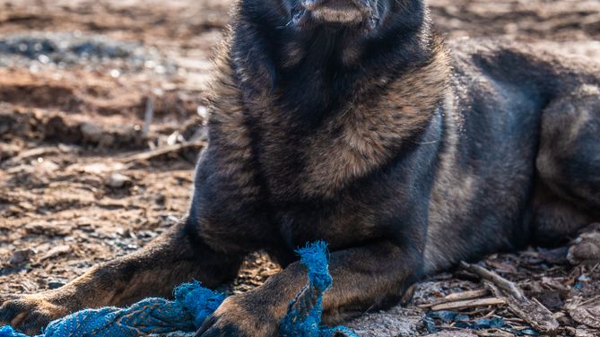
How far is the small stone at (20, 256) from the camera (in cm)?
409.0
